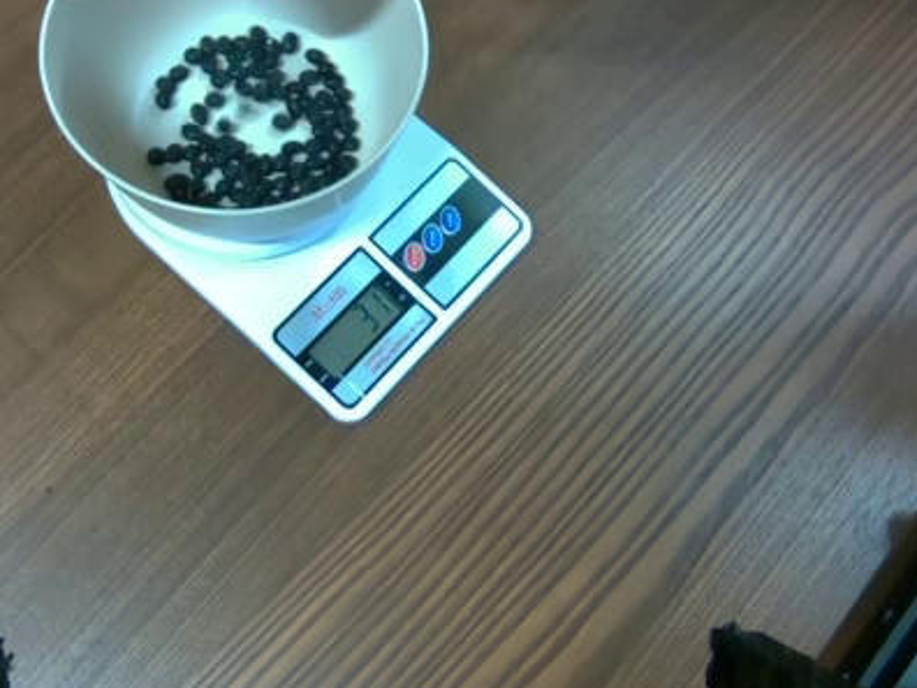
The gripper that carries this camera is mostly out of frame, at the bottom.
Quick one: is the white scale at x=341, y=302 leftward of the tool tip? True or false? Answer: True.
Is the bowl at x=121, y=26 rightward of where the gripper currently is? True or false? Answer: False.
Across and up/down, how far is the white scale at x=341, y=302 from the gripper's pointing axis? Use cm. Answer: 2 centimetres left / 5 centimetres down.
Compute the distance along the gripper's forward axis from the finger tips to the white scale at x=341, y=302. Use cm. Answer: Around 29 centimetres.
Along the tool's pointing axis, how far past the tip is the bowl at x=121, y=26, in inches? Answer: Around 13 inches.
